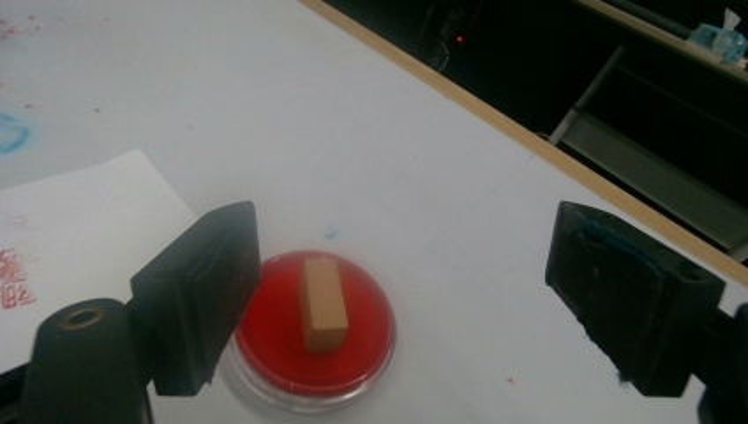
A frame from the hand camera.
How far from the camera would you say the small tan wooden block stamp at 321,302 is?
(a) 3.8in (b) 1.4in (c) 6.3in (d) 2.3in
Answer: (c)
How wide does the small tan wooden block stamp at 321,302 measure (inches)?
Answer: 0.8in
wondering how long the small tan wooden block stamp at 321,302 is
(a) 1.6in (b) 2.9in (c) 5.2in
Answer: (a)
